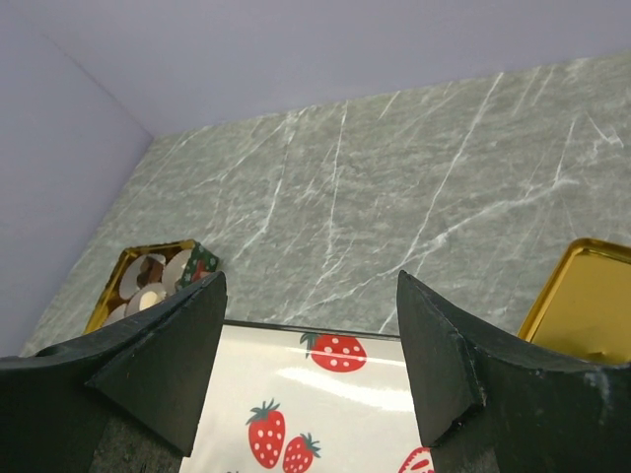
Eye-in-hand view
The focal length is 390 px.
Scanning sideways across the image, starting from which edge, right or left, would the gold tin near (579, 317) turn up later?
left
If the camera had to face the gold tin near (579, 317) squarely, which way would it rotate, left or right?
right
